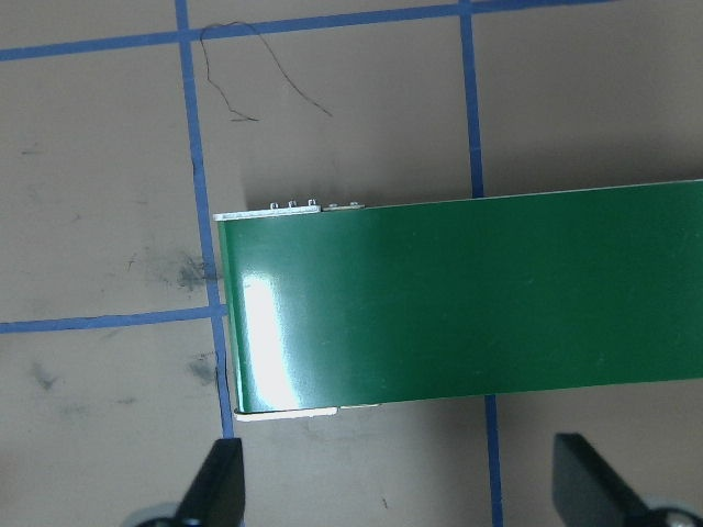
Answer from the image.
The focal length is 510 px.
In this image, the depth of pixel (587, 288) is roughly 38.6 centimeters.
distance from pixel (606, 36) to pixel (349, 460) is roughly 43.8 centimeters
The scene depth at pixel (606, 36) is 43.3 centimeters.
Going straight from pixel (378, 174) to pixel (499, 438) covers 26.5 centimeters.
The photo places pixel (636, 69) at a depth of 43.5 centimeters.
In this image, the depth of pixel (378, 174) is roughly 44.7 centimeters.
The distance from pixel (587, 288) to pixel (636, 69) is 20.3 centimeters.
